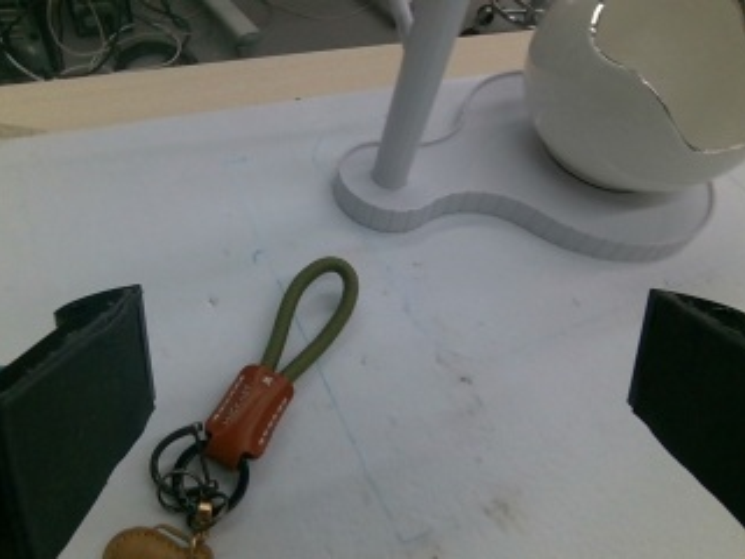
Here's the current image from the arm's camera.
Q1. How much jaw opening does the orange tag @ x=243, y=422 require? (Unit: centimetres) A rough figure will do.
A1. Probably around 2 centimetres.

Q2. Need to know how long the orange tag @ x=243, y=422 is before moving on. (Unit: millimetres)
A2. I'd say 40 millimetres.

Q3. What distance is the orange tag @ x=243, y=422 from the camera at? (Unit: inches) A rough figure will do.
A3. About 7 inches from the camera.

